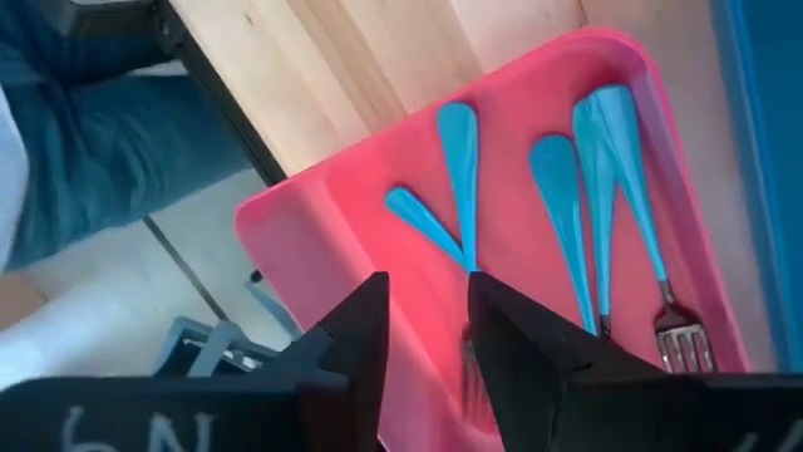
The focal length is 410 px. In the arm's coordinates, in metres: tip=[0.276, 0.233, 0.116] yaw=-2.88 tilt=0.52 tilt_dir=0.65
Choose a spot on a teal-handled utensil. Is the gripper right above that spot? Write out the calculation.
Teal-handled utensil: at (553, 162)
Where the gripper would land: (533, 156)
Gap right in the image ≈ 0.009 m
Gap up in the image ≈ -0.001 m
Image right, in the arm's axes = (cos(yaw), sin(yaw)) = (cos(-2.88), sin(-2.88)) = (-0.966, -0.259)
Image up, in the arm's axes = (-sin(yaw), cos(yaw)) = (0.259, -0.966)
Move = gap right × image right + gap up × image up = 0.009 × (-0.966, -0.259) + (-0.001) × (0.259, -0.966) = (-0.009, -0.001) m
Goal = tip + move = (0.276, 0.233) + (-0.009, -0.001) = (0.267, 0.232) m
Length of the move = √((-0.009)² + (-0.001)²) = 0.009 m
Lined up (within 0.02 m)? 0.009 < 0.02, so yes
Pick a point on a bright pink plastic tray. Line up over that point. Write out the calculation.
Bright pink plastic tray: at (321, 236)
Where the gripper would land: (533, 156)
Gap right in the image ≈ -0.117 m
Gap up in the image ≈ -0.069 m
Image right, in the arm's axes = (cos(yaw), sin(yaw)) = (cos(-2.88), sin(-2.88)) = (-0.966, -0.259)
Image up, in the arm's axes = (-sin(yaw), cos(yaw)) = (0.259, -0.966)
Move = gap right × image right + gap up × image up = -0.117 × (-0.966, -0.259) + (-0.069) × (0.259, -0.966) = (0.095, 0.097) m
Goal = tip + move = (0.276, 0.233) + (0.095, 0.097) = (0.371, 0.330) m
Length of the move = √(0.095² + 0.097²) = 0.136 m
Lined up already (within 0.02 m)? 0.136 ≥ 0.02, so no
